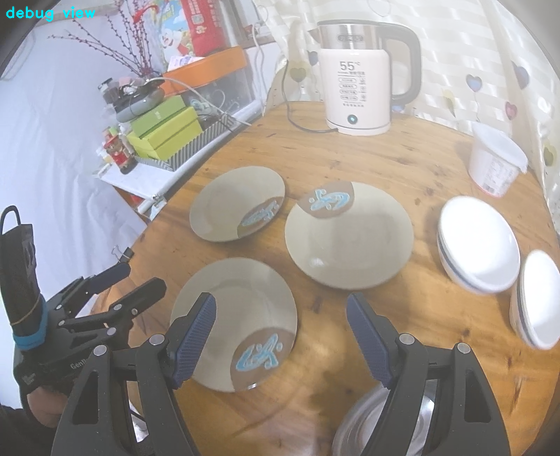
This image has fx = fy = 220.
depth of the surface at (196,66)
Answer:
40.1 cm
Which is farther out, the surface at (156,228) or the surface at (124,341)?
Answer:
the surface at (156,228)
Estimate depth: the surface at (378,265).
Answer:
20.6 cm
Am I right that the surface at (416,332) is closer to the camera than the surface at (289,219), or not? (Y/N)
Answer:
Y
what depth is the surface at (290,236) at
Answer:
24.4 cm
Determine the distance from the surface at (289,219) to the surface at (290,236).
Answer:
2.5 cm
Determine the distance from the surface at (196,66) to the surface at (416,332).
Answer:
69.3 cm
